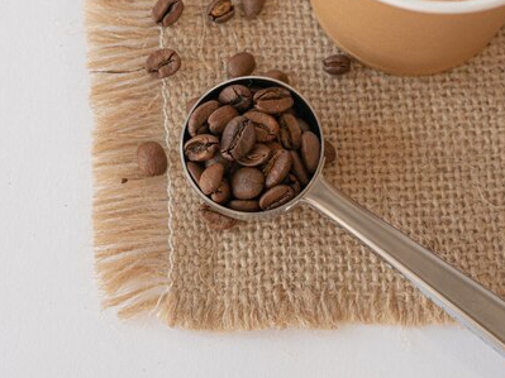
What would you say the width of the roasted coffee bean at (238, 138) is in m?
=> 0.008m
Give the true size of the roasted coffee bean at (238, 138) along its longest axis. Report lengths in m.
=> 0.012m
